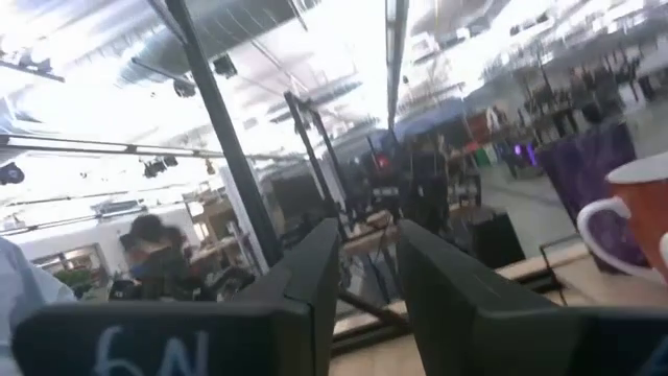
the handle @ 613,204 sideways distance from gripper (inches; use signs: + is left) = -9.2
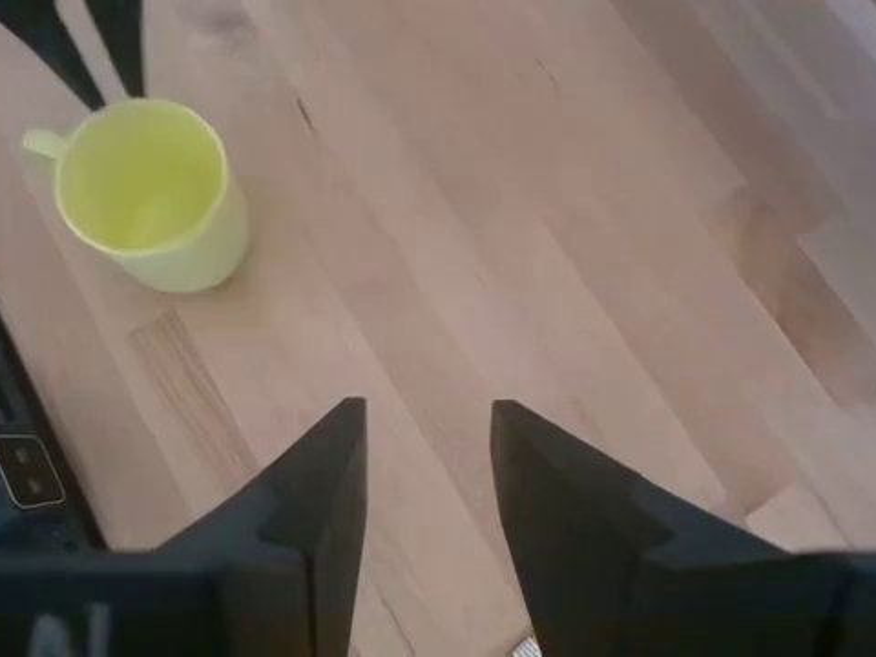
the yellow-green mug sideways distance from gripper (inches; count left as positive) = 6.3
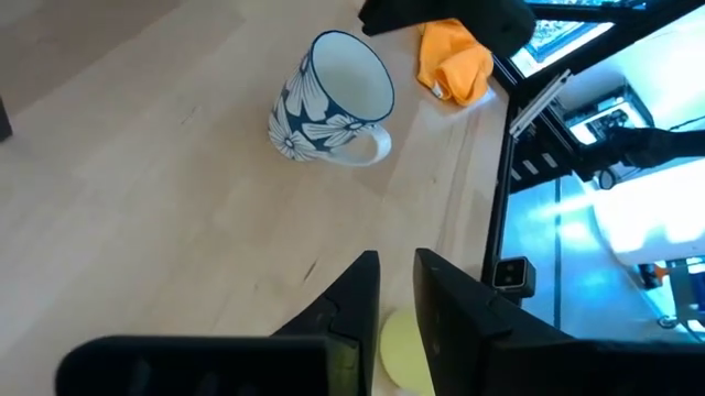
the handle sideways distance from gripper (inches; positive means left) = 1.1
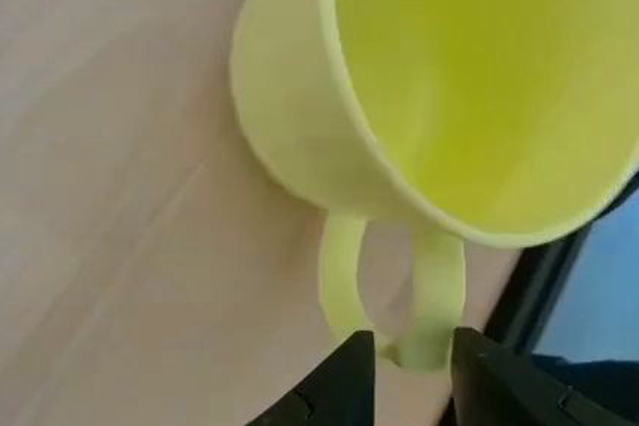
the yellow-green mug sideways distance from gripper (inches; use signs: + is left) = -0.8
